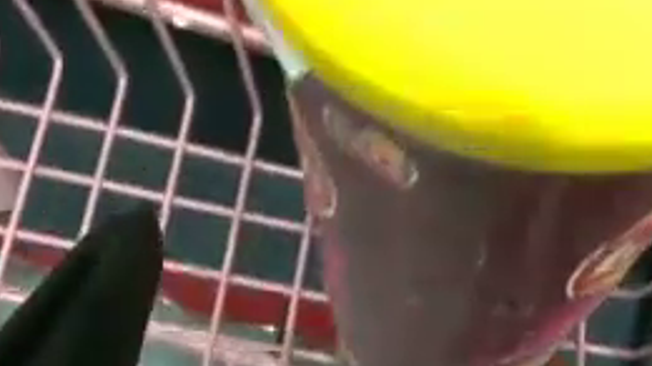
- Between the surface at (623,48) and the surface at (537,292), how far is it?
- 5.0 cm
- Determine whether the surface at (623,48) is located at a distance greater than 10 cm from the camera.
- no
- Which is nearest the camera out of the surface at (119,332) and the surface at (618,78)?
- the surface at (618,78)
